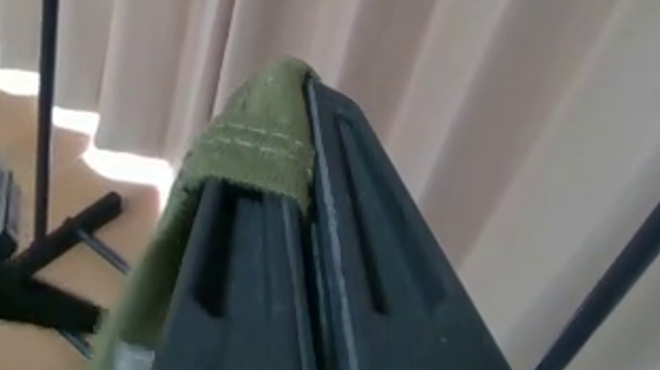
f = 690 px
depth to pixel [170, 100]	118.2 cm
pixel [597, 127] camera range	85.7 cm
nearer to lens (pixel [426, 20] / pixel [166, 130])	pixel [426, 20]
